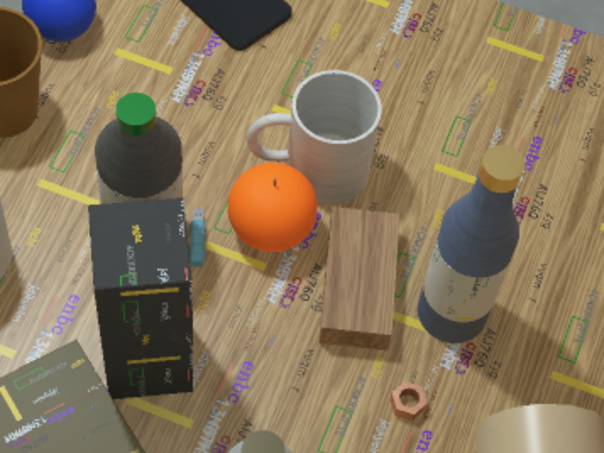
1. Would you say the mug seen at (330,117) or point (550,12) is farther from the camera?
point (550,12)
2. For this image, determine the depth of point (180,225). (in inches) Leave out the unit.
39.3
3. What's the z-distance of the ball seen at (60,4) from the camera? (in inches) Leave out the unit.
49.5
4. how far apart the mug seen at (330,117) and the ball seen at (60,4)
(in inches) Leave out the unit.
10.2
